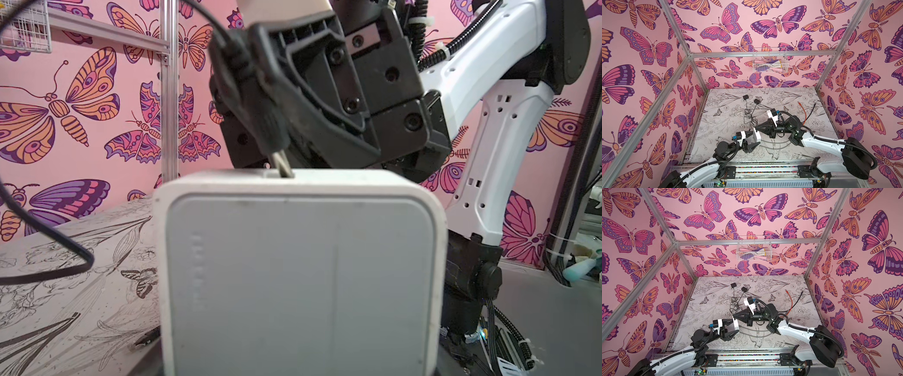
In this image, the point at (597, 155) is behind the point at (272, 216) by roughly 0.506 m.
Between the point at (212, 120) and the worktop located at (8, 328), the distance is 0.611 m.
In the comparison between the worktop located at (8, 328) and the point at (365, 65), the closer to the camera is the point at (365, 65).
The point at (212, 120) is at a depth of 0.851 m.
